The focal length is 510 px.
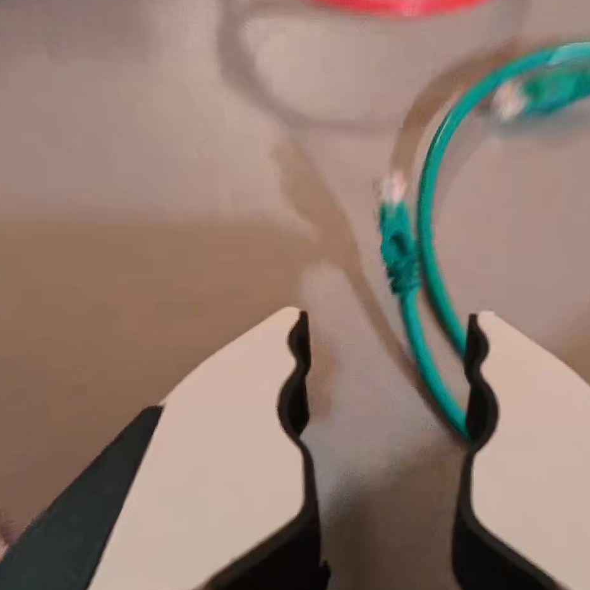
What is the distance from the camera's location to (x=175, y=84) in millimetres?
228

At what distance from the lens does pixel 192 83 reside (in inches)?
8.94

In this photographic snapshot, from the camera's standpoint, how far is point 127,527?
7.4 cm

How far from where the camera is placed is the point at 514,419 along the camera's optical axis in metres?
0.08

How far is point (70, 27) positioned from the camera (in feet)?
0.79

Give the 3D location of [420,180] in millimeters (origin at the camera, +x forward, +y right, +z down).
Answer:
(203, 53, -44)

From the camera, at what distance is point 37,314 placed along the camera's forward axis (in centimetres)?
20.9

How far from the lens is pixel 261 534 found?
0.07 metres

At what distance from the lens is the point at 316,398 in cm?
18.6

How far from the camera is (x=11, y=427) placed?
0.20 metres
